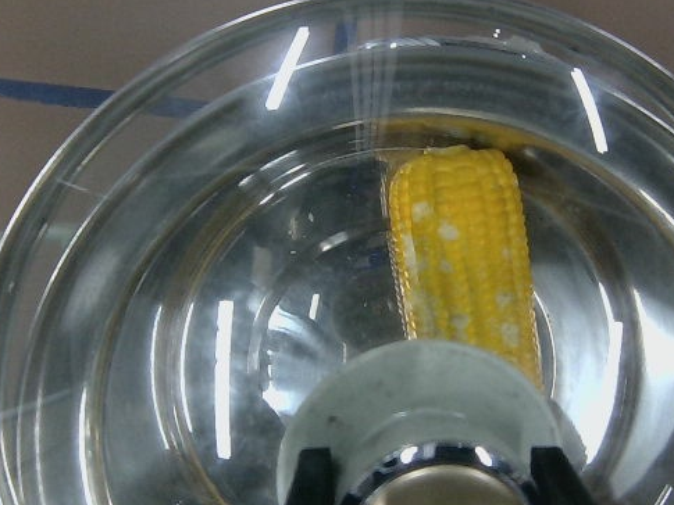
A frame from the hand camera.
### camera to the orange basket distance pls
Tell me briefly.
This photo doesn't show any orange basket.

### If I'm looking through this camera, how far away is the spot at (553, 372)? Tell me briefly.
Maybe 26.2cm.

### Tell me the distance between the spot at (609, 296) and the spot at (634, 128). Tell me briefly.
It comes to 7.5cm.

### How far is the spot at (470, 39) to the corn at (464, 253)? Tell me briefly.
That's roughly 7.2cm.

